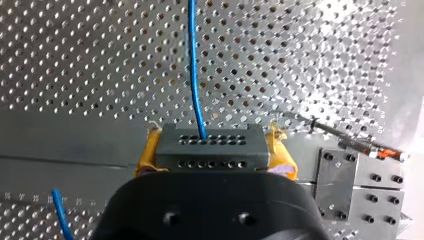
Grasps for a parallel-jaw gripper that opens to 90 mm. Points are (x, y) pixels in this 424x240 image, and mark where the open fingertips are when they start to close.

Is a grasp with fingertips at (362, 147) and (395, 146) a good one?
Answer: No

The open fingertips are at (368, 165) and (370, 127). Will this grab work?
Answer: Yes

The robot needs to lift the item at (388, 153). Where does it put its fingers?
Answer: [[369, 164], [374, 127]]

